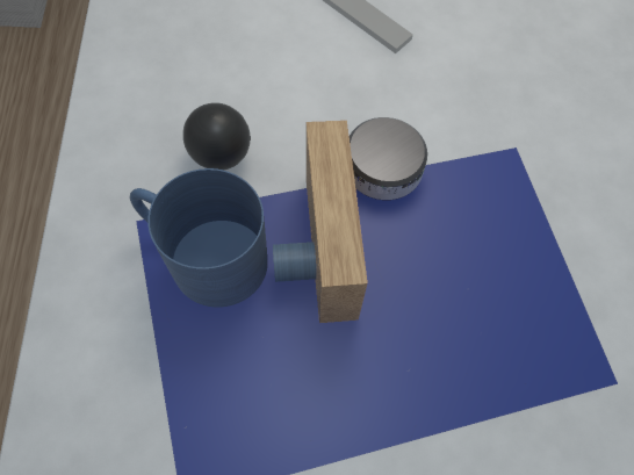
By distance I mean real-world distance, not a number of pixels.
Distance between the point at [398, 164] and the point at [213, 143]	7.2 inches
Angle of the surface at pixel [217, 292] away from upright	1°
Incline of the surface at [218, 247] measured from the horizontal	0°
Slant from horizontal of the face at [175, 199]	89°
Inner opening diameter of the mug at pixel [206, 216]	3.6 inches
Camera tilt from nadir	26°
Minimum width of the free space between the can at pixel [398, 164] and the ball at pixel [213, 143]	3.8 inches
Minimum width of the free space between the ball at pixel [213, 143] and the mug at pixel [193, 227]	1.8 inches
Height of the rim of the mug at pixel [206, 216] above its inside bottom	3.6 inches
